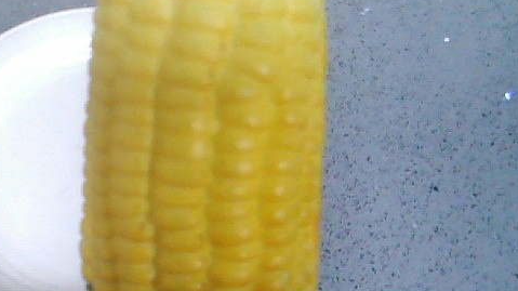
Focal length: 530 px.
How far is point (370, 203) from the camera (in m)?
0.33
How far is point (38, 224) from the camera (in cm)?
31.5
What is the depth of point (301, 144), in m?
0.09
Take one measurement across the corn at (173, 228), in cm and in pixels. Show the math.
True size ≈ 4.3 cm
Edge pixels: (82, 225), (319, 234)
Size in pixels = √((319 - 82)² + (234 - 225)²) = 237 px
